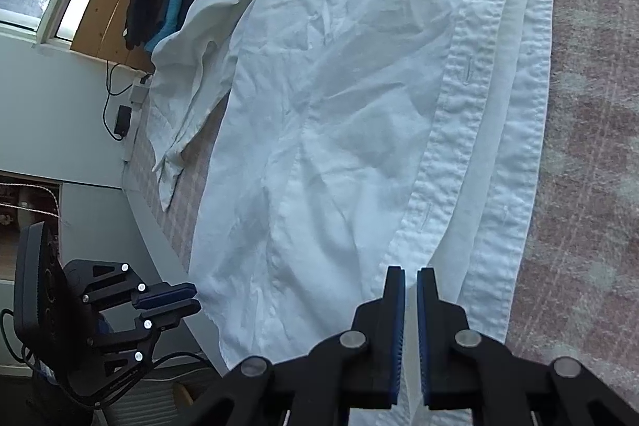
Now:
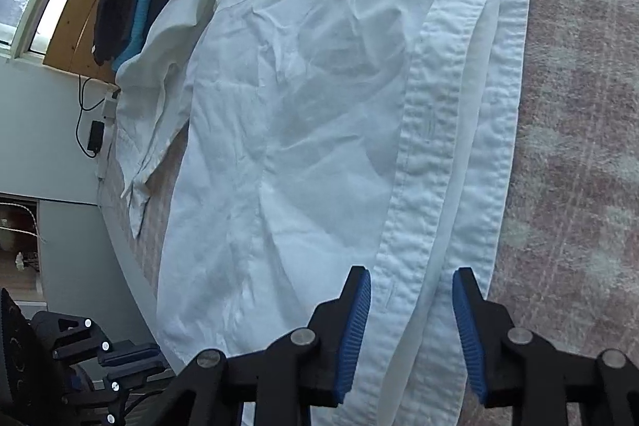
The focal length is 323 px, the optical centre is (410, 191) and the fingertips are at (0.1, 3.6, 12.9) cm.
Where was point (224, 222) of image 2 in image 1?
[261, 170]
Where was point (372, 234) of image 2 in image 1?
[412, 165]
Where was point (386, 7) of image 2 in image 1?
out of view
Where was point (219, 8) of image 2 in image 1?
out of view
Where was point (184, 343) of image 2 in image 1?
[215, 302]
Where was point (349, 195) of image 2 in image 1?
[393, 134]
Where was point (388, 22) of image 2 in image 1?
out of view
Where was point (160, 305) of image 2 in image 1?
[193, 266]
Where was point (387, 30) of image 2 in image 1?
out of view
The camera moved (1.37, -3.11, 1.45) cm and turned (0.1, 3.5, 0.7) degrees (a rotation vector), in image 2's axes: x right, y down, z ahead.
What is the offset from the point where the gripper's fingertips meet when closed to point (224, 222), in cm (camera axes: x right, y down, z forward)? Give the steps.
Same point in image 1: (261, 170)
Lens distortion: too large to triangulate
Estimated depth: about 18.8 cm
Right of the camera: about -12.3 cm
Down from the camera: about 2.1 cm
From the fingertips = (right, down, depth) - fingertips = (-12.3, 2.1, 18.8) - (0.1, 3.6, 12.9) = (-12.4, -1.5, 5.9) cm
Between the fingers? no
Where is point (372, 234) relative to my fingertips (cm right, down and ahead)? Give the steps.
Same point in image 1: (412, 165)
Lens distortion: small
Corrected for the turn = (412, 165) rotated by (-0.1, -3.5, -0.7) degrees = (392, 166)
Parallax in y = 166 - 234 = -68 px
Pixels from centre = 166 - 191 = -25 px
Depth = (focal length * move down - pixels from centre * move ahead) / parallax = (323 * (-3.11) - (-25) * 1.45) / (-68) = (-1004.53 - (-36.25)) / (-68) = -968.28 / (-68) = 14.2 cm
Right of the camera = (x - centre x) * depth / focal length = (372 - 410) * 14.2 / 323 = -1.7 cm
Down from the camera = (y - centre y) * depth / focal length = (234 - 191) * 14.2 / 323 = 1.9 cm
From the fingertips = (right, down, depth) - fingertips = (-1.7, 1.9, 14.2) - (0.1, 3.6, 12.9) = (-1.8, -1.7, 1.3) cm
Between the fingers? no
